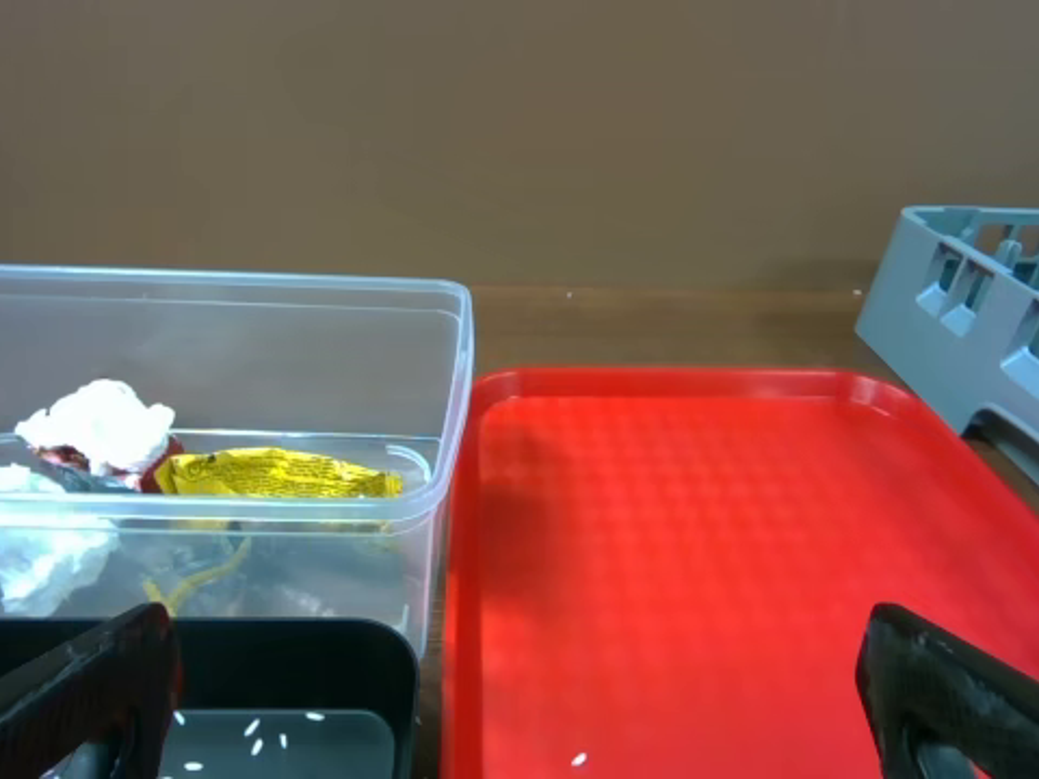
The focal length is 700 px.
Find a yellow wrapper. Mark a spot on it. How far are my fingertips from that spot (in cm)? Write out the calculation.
Where the fingertips would meet: pixel (517, 639), depth ~ 9.5 cm
Yellow wrapper: pixel (237, 472), depth ~ 31.8 cm
Forward = object depth - fingertip depth = 31.8 - 9.5 = 22.3 cm
Right of the fingertips ~ -13.0 cm
Down from the fingertips ~ 0.3 cm
Straight-line distance = sqrt(forward**2 + right**2 + down**2) = sqrt(22.3**2 + (-13.0)**2 + 0.3**2) = 25.8 cm
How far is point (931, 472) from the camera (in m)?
0.41
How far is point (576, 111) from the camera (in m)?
0.55
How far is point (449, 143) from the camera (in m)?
0.55
